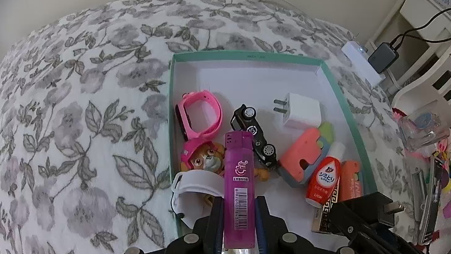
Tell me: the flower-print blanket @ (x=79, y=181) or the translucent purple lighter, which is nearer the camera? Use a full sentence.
Measured from the camera, the closer of the flower-print blanket and the translucent purple lighter is the translucent purple lighter.
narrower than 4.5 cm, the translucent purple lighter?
yes
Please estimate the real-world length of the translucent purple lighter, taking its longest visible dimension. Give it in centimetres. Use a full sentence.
The object referred to as the translucent purple lighter is roughly 8.1 cm long.
